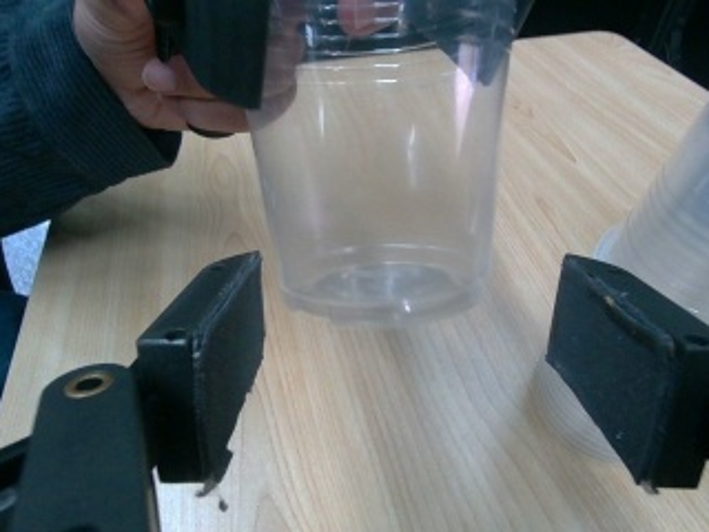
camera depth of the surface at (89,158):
235 millimetres
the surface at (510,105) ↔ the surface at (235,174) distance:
264 millimetres
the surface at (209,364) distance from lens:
75 millimetres
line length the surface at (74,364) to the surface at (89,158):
112 millimetres
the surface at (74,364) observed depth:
262 millimetres
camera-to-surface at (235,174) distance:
377 millimetres
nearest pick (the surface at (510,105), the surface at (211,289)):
the surface at (211,289)
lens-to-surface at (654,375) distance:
72 millimetres
